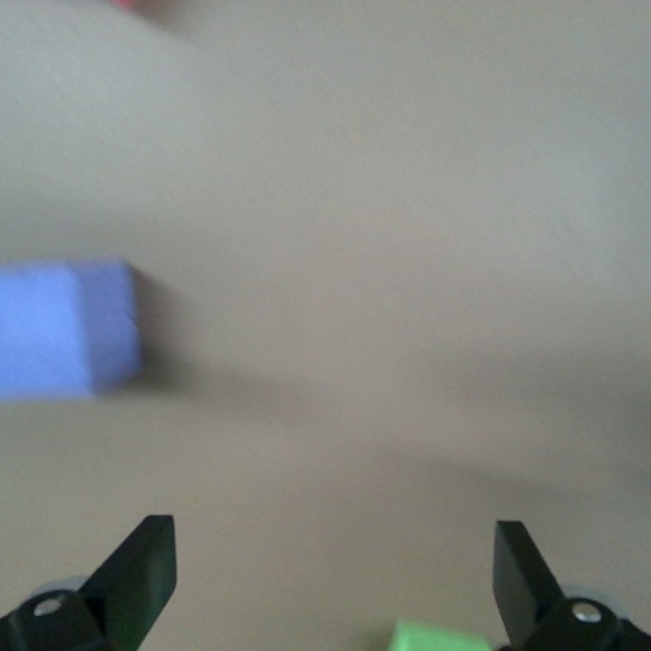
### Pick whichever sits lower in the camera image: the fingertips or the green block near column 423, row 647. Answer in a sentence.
The green block near column 423, row 647 is lower in the camera image.

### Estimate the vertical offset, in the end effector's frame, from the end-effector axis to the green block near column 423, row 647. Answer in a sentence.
Seen from the wrist camera, the green block near column 423, row 647 sits off the gripper axis vertically, at 150 mm down.

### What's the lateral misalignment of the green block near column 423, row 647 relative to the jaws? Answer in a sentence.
Centering the tool tip on the green block near column 423, row 647 calls for a sideways translation of 45 mm right.

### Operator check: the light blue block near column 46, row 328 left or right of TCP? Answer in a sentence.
To center on the light blue block near column 46, row 328, the arm must translate left.

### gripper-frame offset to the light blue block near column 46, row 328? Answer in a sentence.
Measured from the fingertips in the tool frame, the light blue block near column 46, row 328 lies 141 mm left, 61 mm up and 94 mm forward.

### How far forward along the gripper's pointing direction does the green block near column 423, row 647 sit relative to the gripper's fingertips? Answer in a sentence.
Looking down the gripper's axis, the fingertips are behind the green block near column 423, row 647 by 171 mm.

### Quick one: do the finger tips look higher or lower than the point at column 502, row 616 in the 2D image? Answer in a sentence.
The finger tips are higher in the 2D image.

